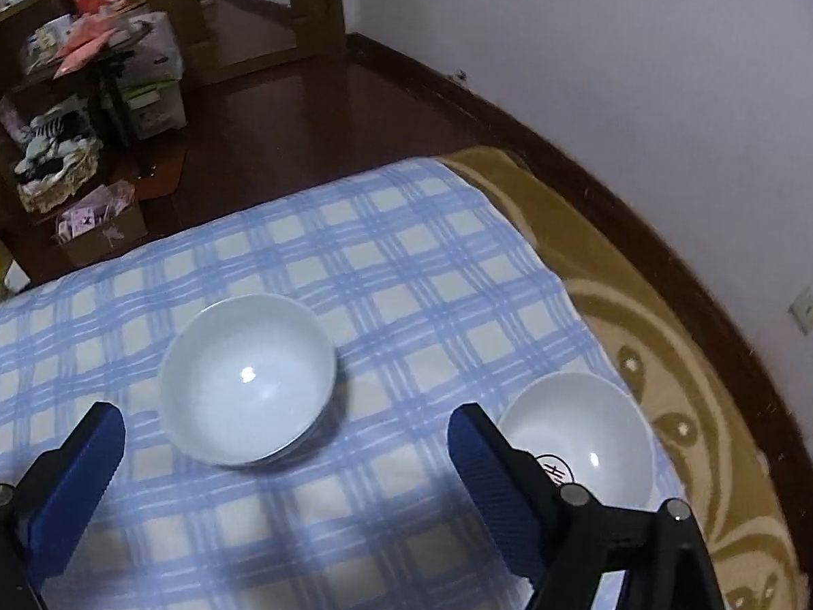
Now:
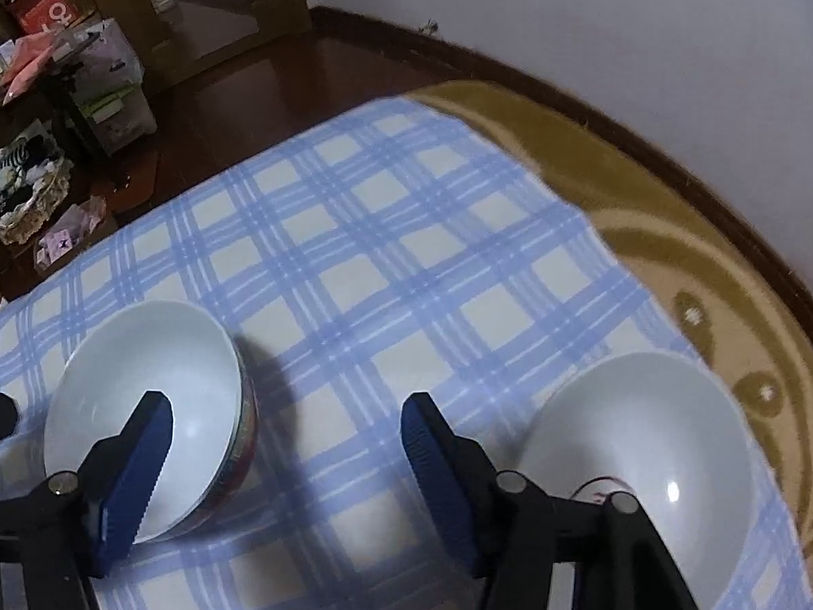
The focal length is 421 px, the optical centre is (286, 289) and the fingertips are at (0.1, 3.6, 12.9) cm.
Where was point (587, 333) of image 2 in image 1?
[549, 362]
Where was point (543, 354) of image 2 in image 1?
[518, 370]
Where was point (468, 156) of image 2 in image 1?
[486, 222]
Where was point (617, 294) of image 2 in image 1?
[575, 339]
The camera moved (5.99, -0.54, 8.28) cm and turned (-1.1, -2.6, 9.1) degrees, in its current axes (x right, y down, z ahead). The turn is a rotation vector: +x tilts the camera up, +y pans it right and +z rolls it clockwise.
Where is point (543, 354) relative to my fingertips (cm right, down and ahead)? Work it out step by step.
In image 1: (518, 370)
Lens distortion: significant, but it mostly cancels in the depth
With the camera's turn undone = (518, 370) rotated by (1.1, 2.6, -9.1) degrees = (552, 324)
Shift in y = 324 - 354 = -30 px
Pixels from centre = 324 - 289 = 35 px
Depth = (focal length × move down - pixels from centre × move ahead) / shift = (421 × (-0.54) - 35 × 8.28) / (-30) = (-227.34 - 289.8) / (-30) = -517.14 / (-30) = 17.2 cm
Right of the camera ≈ 12.2 cm
Down from the camera ≈ 3.1 cm
From the fingertips = (right, down, depth) - fingertips = (12.2, 3.1, 17.2) - (0.1, 3.6, 12.9) = (12.1, -0.5, 4.3) cm
Would the fingertips close on that exact spot? no
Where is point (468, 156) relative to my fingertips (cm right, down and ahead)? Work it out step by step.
In image 1: (486, 222)
Lens distortion: too large to triangulate
Depth ≈ 25.5 cm
Right of the camera ≈ 12.2 cm
Down from the camera ≈ -9.0 cm
From the fingertips = (right, down, depth) - fingertips = (12.2, -9.0, 25.5) - (0.1, 3.6, 12.9) = (12.1, -12.6, 12.6) cm
Would the fingertips close on that exact spot? no
